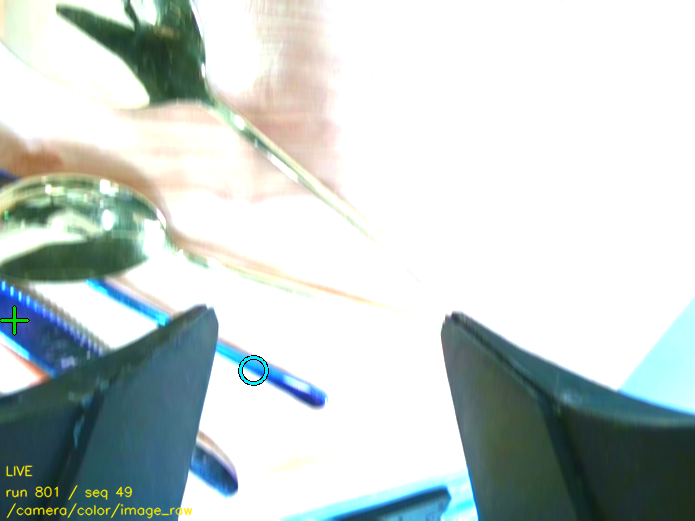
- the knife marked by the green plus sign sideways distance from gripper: 11 cm to the left
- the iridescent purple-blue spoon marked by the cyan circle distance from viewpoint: 22 cm
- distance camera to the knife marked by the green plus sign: 16 cm
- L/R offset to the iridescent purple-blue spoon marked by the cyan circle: 4 cm to the left
